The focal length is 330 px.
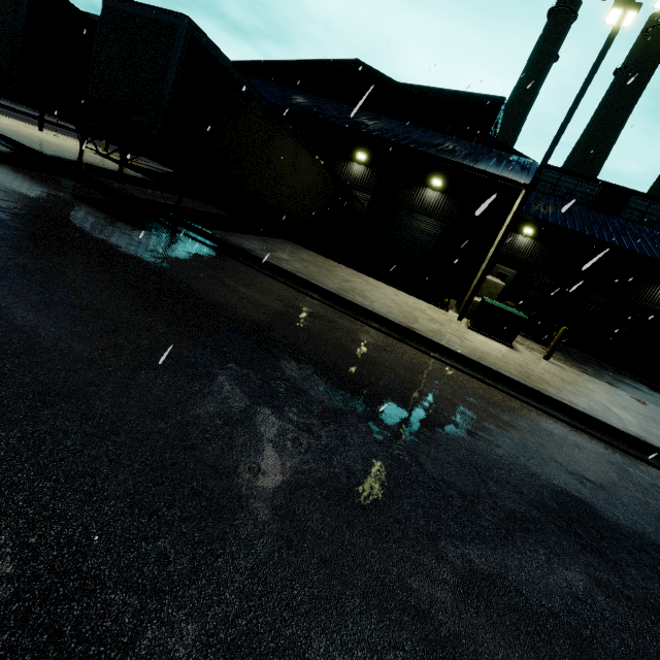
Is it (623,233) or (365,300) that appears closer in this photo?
(365,300)

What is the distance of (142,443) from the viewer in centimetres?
253

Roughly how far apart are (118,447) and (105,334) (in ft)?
5.66

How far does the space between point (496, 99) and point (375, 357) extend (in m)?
19.7

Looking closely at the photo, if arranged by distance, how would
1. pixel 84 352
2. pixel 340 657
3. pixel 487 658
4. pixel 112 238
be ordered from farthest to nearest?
pixel 112 238, pixel 84 352, pixel 487 658, pixel 340 657

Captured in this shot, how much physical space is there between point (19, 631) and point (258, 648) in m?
1.06

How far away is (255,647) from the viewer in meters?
1.68

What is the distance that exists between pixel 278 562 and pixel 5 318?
352 cm

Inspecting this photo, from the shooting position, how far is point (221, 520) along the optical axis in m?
2.21

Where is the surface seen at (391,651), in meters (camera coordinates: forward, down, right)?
(1.88, 1.83, 0.35)

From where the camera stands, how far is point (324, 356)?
5281 millimetres

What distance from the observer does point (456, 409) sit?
527 cm

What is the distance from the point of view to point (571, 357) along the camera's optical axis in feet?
48.9

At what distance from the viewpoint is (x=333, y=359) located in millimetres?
5305

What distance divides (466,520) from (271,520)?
1.88 meters

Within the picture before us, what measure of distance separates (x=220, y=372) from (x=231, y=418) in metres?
0.78

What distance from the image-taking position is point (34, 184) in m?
8.45

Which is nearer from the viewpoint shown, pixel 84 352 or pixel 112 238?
pixel 84 352

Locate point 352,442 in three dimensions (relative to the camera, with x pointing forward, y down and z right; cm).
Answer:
(350, 120, 24)

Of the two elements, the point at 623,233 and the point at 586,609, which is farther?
the point at 623,233

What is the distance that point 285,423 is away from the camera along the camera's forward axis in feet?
11.1

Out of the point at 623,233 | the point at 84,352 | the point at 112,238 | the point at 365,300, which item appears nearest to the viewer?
the point at 84,352

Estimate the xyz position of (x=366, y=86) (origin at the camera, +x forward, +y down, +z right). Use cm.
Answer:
(2003, -1480, 222)
